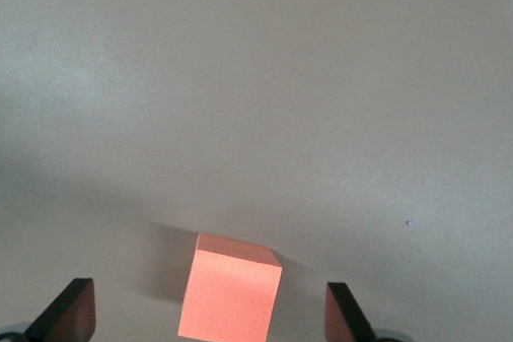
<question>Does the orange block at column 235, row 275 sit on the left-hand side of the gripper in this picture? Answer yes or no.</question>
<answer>no</answer>
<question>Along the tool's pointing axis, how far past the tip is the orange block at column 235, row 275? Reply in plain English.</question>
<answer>Looking down the gripper's axis, the fingertips are behind the orange block at column 235, row 275 by 0.099 metres.</answer>
